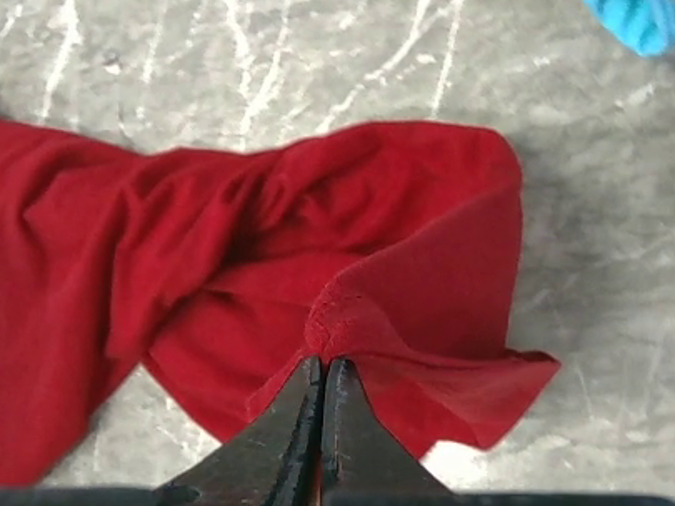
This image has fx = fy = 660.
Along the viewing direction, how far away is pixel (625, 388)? 12.1 in
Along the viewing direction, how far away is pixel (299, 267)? 13.7 in
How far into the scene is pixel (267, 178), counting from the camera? 13.8 in
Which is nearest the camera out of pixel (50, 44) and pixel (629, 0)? pixel (629, 0)
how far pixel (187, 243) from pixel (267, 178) 2.2 in
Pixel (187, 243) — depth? 13.9 in
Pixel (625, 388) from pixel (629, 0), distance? 6.9 in
